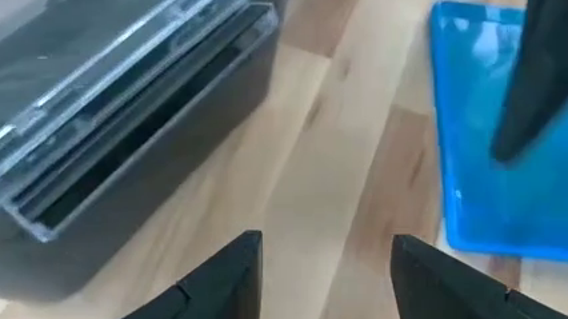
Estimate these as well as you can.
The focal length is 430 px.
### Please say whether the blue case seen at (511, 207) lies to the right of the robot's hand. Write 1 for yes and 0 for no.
1

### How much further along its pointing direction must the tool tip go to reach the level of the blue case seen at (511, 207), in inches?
4.5 inches

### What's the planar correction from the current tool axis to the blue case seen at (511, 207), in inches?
4.1 inches right; 1.4 inches down

